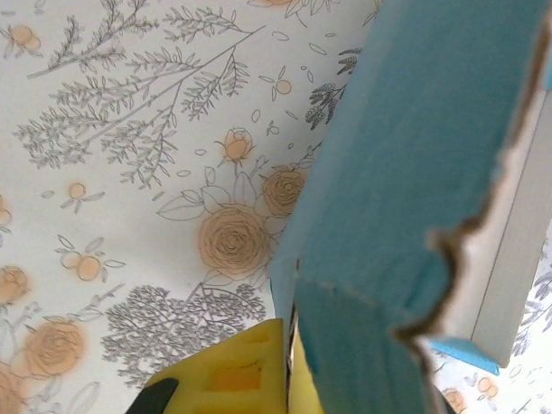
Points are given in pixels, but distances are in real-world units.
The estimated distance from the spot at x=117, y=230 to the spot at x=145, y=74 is 92 millimetres.
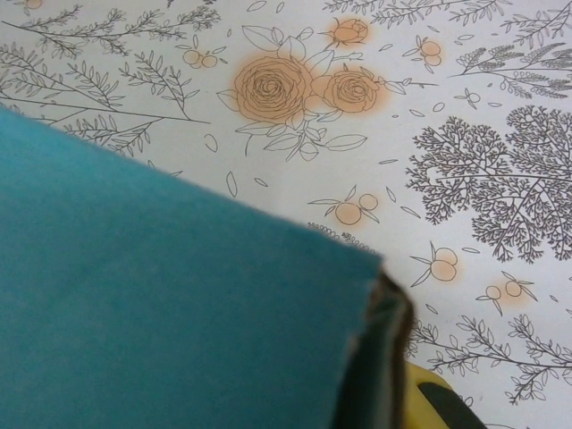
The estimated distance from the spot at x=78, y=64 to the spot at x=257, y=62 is 97 millimetres.
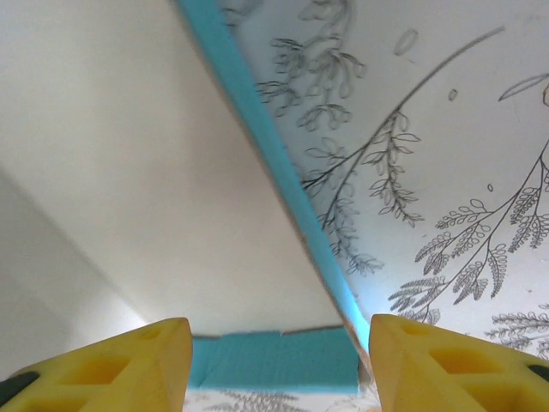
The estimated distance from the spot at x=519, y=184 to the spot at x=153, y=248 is 148 millimetres.
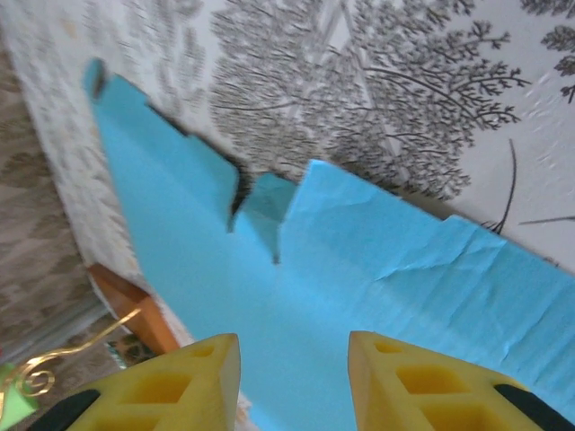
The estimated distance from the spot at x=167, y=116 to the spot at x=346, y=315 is 134 millimetres.
